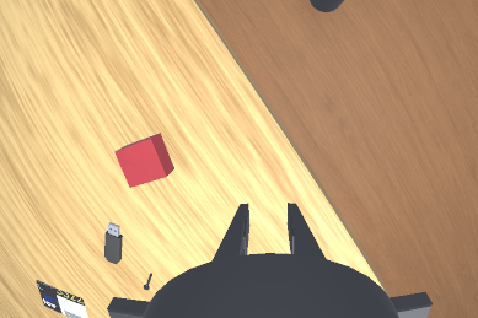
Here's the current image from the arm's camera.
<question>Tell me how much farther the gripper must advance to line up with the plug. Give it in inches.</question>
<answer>about 4.9 in</answer>
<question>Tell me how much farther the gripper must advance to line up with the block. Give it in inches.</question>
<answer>about 4.3 in</answer>
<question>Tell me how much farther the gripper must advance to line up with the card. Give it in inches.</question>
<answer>about 5.5 in</answer>
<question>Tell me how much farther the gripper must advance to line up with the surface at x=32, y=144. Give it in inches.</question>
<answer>about 5.6 in</answer>
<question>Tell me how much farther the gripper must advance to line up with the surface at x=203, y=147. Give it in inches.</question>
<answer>about 5.0 in</answer>
